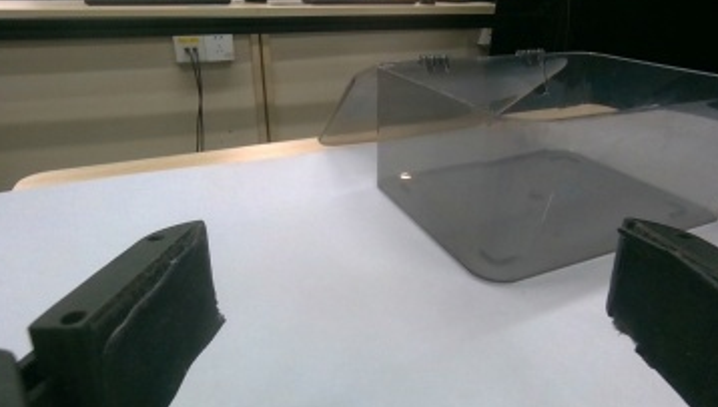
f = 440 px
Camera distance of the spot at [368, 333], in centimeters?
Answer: Roughly 21.6 cm from the viewpoint.
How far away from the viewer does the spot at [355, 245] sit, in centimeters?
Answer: Roughly 28.5 cm from the viewpoint.
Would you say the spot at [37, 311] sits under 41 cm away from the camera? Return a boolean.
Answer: true
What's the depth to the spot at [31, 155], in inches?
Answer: Maybe 49.6 in.
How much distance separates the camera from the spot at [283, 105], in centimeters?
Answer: The camera is 154.5 cm from the spot at [283, 105].
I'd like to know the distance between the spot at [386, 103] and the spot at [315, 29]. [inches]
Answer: They're about 34.7 in apart.
